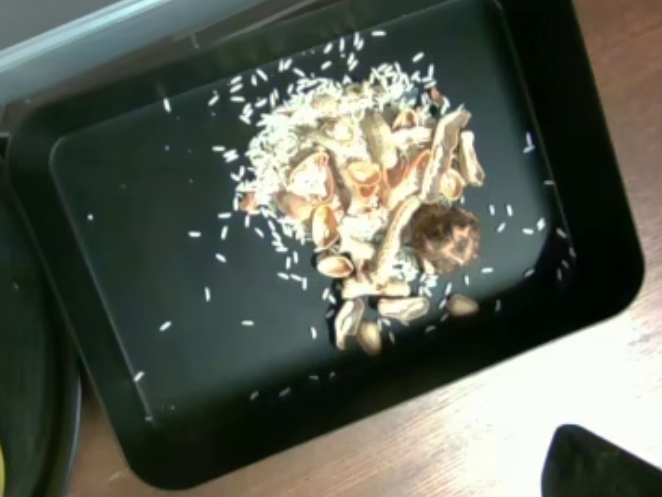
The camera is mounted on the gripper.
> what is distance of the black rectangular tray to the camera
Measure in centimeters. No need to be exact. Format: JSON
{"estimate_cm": 32}
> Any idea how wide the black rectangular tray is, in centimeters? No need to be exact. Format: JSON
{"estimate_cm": 20}
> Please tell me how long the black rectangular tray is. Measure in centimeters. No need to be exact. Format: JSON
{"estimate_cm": 28}
